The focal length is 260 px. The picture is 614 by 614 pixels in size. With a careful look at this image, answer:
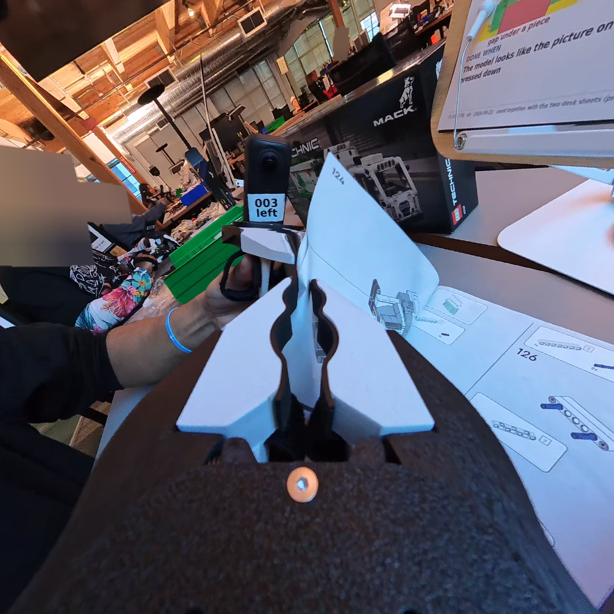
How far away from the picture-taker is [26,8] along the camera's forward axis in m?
2.46

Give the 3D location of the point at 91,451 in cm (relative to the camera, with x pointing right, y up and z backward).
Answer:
(-140.6, -93.9, -167.9)

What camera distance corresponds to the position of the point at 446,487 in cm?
5.2

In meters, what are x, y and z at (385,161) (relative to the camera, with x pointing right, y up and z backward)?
(0.103, 0.189, -0.337)

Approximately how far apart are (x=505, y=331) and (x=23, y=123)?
7.96m

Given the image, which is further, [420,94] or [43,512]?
[43,512]

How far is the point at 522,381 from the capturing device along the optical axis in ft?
0.62

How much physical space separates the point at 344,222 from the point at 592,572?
0.728 ft

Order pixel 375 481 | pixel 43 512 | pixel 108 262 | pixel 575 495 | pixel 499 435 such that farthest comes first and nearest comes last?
pixel 108 262 > pixel 43 512 > pixel 499 435 > pixel 575 495 > pixel 375 481

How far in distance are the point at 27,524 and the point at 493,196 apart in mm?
694

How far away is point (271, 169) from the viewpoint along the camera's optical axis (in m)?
0.26

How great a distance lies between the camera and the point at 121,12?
271.9 centimetres

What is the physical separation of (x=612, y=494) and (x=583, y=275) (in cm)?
16.8

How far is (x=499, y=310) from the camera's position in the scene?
23.5cm

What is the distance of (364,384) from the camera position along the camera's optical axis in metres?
0.07

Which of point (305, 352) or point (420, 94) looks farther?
point (420, 94)

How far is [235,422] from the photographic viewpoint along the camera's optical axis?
0.06 m

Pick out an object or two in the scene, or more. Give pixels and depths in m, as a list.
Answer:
- dark set box (415, 159): 0.306 m
- sign stand (531, 83): 0.172 m
- green tray (206, 252): 0.571 m
- instruction booklet (498, 365): 0.205 m
- white mat (564, 239): 0.251 m
